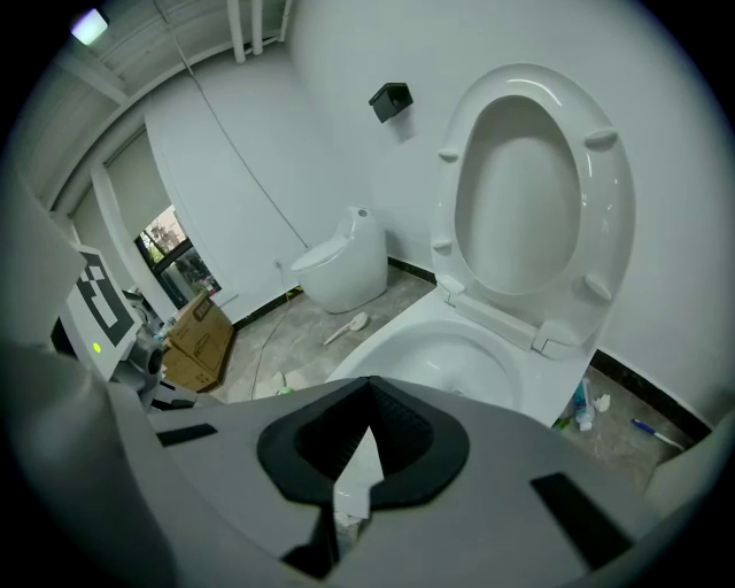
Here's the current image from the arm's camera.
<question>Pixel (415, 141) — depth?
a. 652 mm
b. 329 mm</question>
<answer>a</answer>
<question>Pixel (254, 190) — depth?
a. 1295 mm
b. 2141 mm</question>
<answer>a</answer>
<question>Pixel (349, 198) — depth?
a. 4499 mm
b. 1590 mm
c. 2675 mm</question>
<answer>b</answer>
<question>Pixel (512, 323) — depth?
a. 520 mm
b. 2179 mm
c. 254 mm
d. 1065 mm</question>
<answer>c</answer>
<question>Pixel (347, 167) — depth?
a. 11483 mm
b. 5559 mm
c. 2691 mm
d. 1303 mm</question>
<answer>d</answer>
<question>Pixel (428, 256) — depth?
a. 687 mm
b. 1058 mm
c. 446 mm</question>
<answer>b</answer>
